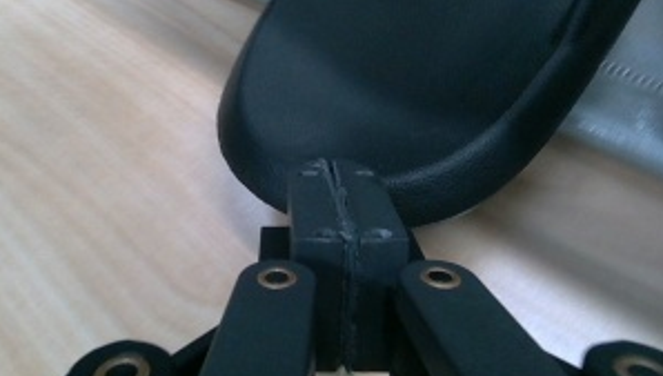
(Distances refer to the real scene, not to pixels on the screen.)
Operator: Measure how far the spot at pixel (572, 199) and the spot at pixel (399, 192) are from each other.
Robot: The segment joining the spot at pixel (572, 199) and the spot at pixel (399, 192) has a length of 69 millimeters.
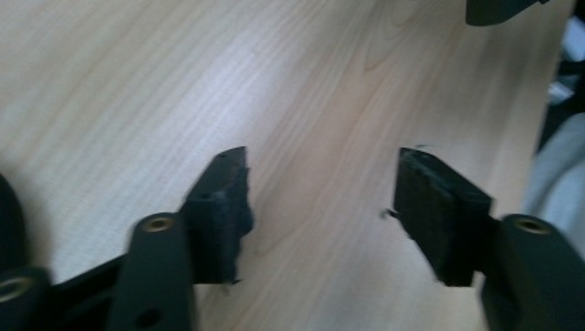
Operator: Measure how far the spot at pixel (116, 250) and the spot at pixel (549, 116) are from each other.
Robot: The segment joining the spot at pixel (116, 250) and the spot at pixel (549, 116) has a length of 304 millimeters.
